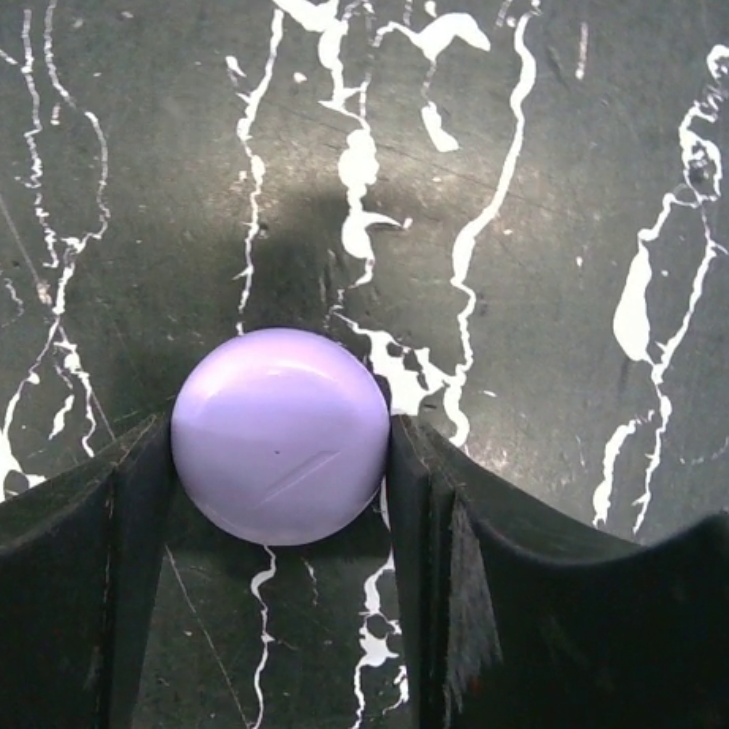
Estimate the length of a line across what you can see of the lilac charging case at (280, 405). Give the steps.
True span ≈ 5.0 cm
Endpoints: (280, 328), (280, 546)
Span in pixels = 546 - 328 = 218 px
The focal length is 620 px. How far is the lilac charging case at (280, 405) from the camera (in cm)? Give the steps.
Distance = focal length * true span / span in pixels = 620 * 5.0 / 218 = 14.2 cm
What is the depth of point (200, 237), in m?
0.145
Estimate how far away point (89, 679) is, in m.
0.080
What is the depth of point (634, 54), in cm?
13.9
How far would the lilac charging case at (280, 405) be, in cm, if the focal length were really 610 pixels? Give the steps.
Distance = focal length * true span / span in pixels = 610 * 5.0 / 218 = 14.0 cm
